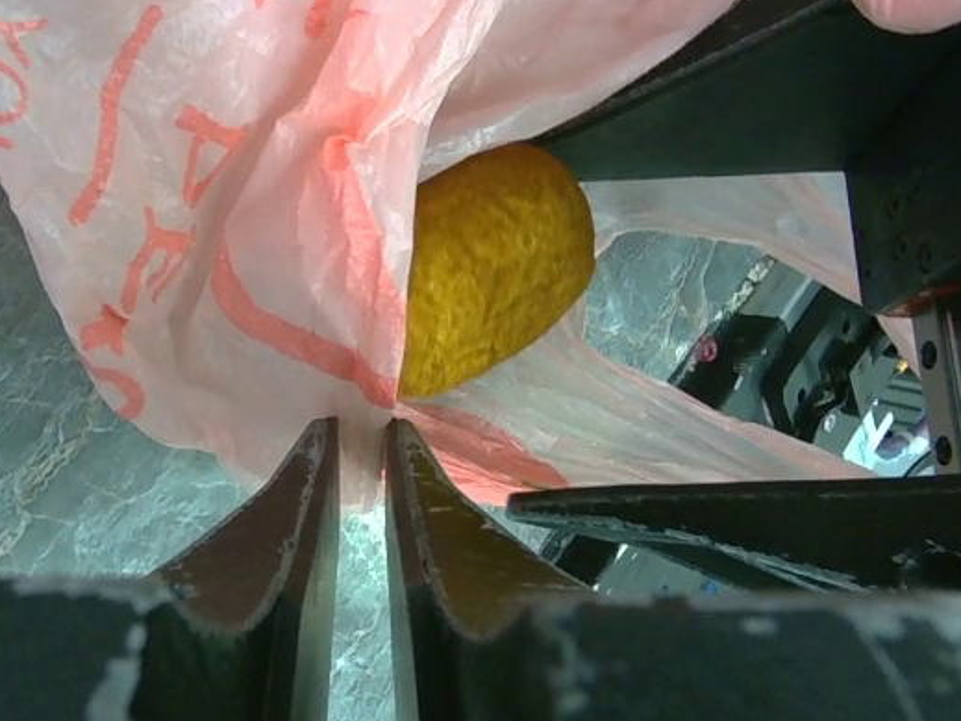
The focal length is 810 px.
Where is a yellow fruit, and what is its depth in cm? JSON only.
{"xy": [504, 217], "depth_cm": 15.1}
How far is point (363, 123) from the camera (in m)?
0.13
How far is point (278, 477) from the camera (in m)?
0.11
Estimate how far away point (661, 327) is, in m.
0.27
